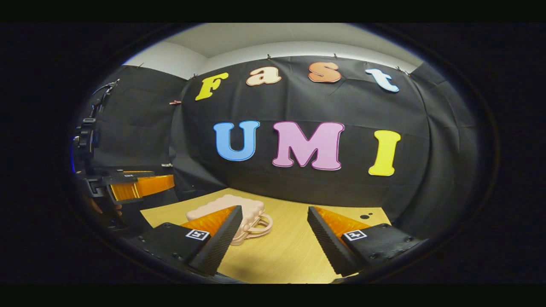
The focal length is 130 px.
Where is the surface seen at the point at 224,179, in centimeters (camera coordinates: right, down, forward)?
(-36.3, 13.2, 91.4)

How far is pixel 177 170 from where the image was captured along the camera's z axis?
786 mm

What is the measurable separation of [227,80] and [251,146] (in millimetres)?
577

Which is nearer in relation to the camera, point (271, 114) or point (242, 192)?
point (271, 114)

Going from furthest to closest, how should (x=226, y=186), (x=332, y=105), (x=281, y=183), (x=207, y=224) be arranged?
(x=226, y=186)
(x=281, y=183)
(x=332, y=105)
(x=207, y=224)

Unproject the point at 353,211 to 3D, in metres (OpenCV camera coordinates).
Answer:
(0.481, 0.322, 0.599)

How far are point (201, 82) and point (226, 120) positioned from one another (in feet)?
1.39

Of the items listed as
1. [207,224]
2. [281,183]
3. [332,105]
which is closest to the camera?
[207,224]

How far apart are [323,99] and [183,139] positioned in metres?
0.95

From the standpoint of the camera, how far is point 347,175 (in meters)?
0.59

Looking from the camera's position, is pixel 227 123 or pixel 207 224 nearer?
pixel 207 224

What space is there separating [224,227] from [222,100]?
88.9cm

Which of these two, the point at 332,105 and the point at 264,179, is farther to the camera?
the point at 264,179

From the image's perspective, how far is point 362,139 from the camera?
508 millimetres

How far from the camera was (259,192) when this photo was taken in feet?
2.70

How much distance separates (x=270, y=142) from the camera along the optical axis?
0.69 metres

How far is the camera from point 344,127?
52.7cm

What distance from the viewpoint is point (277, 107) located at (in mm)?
625

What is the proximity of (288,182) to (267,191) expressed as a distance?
0.528 feet

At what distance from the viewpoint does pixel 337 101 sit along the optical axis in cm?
50.3

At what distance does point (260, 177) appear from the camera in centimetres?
77.9

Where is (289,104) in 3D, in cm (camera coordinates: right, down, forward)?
(8.5, -34.6, 59.3)

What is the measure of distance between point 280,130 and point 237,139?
28.0 centimetres
